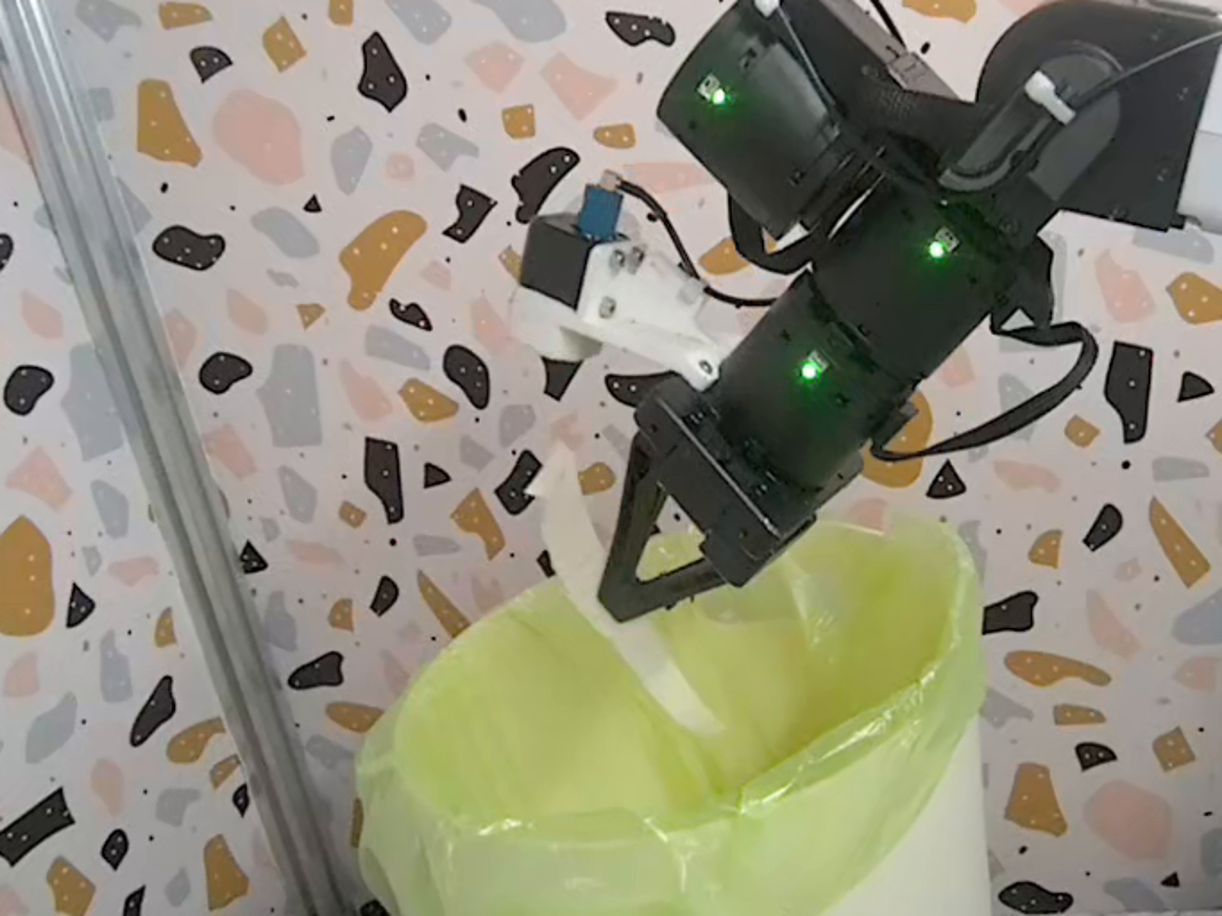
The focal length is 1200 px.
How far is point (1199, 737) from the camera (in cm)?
77.8
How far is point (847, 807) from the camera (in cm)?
43.6
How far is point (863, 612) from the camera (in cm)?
60.8
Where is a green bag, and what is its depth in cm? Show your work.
Position in the image: (611, 861)
Endpoints: (388, 907), (978, 643)
Span in pixels = sqrt((978 - 388)**2 + (907 - 643)**2) = 646 px
Actual span ~ 24.2 cm
Distance from the camera = focal length * actual span / span in pixels = 1200 * 24.2 / 646 = 45.0 cm
